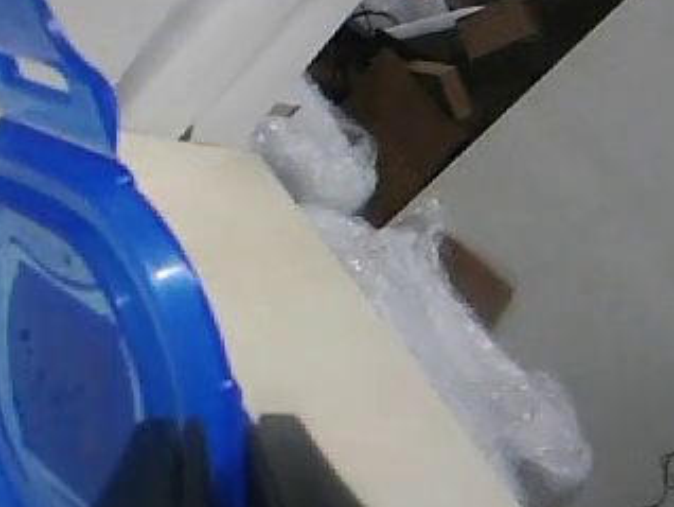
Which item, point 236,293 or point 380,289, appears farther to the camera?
point 380,289

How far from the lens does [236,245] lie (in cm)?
99.8

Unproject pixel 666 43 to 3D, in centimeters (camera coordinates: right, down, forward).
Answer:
(70.4, -45.3, 237.5)

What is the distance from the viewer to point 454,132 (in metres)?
2.775

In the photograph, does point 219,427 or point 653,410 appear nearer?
point 219,427

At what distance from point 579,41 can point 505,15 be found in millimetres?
196

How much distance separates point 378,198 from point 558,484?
3.531ft

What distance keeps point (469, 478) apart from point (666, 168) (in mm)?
1546

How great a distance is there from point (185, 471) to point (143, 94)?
84.2 cm

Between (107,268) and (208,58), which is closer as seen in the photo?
(107,268)

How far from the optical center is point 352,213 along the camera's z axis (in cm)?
192.9

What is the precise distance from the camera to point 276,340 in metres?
0.921

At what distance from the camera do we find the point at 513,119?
8.416ft

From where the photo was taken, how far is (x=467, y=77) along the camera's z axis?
2.698 m

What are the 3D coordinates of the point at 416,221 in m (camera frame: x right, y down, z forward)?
(0.150, -0.061, 2.024)

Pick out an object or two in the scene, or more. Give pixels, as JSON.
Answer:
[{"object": "lid", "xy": [54, 378]}]

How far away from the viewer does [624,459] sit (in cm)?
238.8

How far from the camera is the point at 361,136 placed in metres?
2.108
